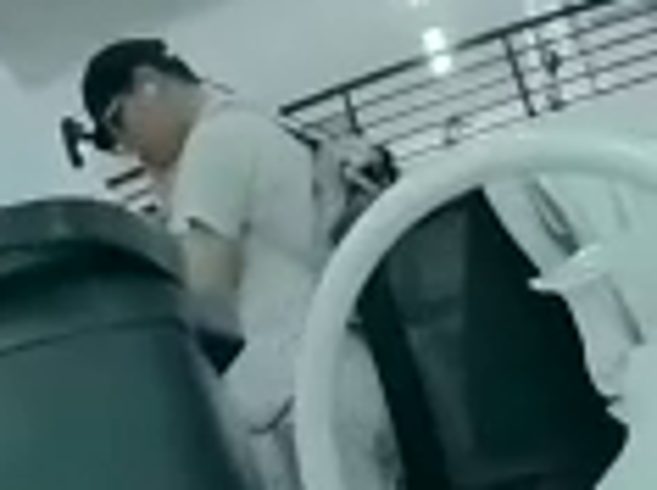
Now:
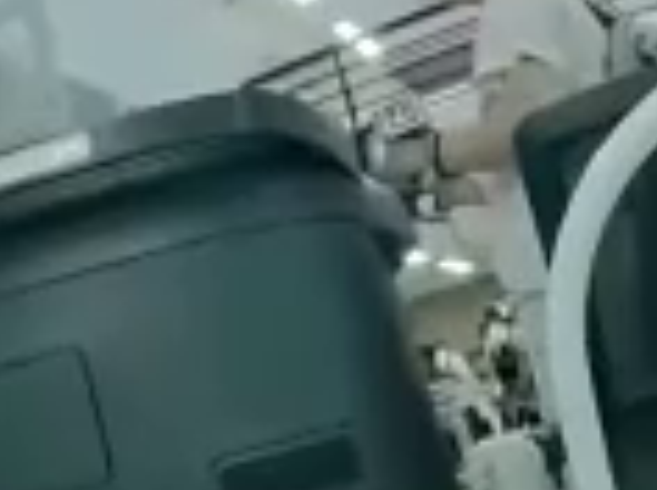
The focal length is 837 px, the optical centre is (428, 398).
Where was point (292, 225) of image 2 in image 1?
[115, 330]
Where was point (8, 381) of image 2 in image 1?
out of view
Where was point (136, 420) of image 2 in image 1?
out of view
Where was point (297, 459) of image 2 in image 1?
out of view
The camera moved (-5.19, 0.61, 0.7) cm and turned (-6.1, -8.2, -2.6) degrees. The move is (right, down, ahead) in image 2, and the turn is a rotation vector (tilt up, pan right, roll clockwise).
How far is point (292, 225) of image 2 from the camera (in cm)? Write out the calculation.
Same point in image 1: (115, 330)
Lens distortion: too large to triangulate
Depth: about 74.6 cm
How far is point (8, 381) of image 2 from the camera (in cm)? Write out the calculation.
Same point in image 1: out of view, so can't triangulate
Depth: about 70.9 cm
